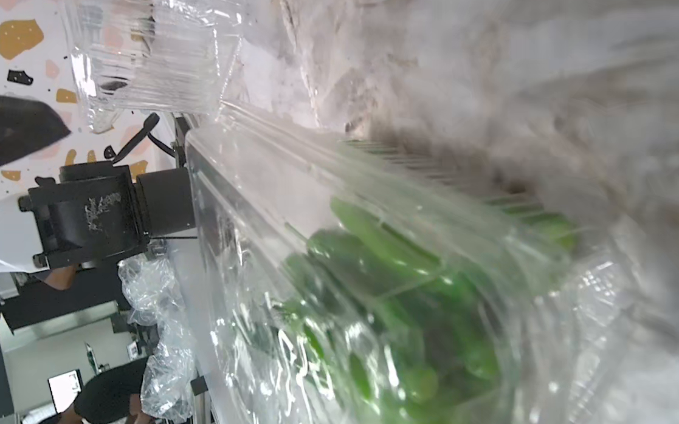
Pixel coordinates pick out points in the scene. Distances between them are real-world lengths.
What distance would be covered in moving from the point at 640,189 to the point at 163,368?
0.80 metres

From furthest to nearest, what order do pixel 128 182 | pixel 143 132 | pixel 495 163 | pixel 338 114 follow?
pixel 143 132
pixel 128 182
pixel 338 114
pixel 495 163

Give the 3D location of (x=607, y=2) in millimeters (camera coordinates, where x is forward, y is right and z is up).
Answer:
(96, 63, 46)

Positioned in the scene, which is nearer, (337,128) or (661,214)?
(661,214)

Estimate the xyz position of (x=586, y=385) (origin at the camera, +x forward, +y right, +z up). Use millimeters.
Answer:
(117, 72, -48)

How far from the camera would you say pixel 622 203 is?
101mm

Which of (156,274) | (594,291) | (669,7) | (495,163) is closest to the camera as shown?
(669,7)

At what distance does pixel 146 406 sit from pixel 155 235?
50.2cm

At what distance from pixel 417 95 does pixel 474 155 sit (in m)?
0.03

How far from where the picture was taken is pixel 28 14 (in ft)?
1.79

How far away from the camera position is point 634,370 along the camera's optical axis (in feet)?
0.34

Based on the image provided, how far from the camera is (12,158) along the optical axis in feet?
0.49

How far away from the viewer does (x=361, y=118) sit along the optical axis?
0.19m

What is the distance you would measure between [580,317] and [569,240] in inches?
0.83

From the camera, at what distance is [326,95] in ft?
0.69

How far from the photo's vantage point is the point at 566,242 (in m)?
0.11

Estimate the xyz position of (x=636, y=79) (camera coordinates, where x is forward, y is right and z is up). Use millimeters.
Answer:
(94, 68, 28)

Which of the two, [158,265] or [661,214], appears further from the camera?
[158,265]

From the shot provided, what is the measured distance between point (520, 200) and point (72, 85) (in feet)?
2.27

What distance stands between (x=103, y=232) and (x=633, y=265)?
1.315 ft

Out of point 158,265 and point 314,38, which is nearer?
point 314,38

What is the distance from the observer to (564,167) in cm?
11.2

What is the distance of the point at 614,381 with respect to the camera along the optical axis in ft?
0.36
